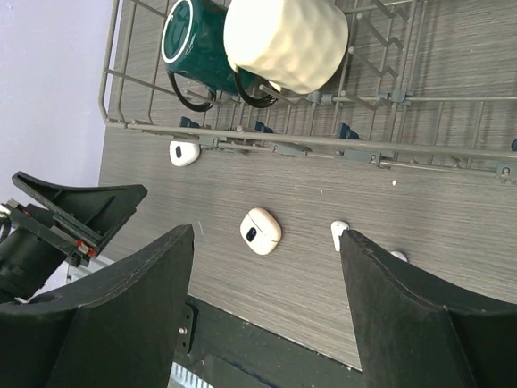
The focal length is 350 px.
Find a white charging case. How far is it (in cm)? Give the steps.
Position in the image: (262, 232)
Endpoints: (245, 216), (275, 246)
Apparent size = √((275 - 245)² + (246 - 216)²) = 42 px
True size ≈ 5.1 cm
Depth = focal length · true size / apparent size = 350 · 5.1 / 42 = 42.5 cm
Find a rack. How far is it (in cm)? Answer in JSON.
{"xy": [387, 63], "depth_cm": 35.0}
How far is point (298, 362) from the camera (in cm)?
38.5
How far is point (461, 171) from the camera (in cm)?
29.5
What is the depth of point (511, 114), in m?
0.284
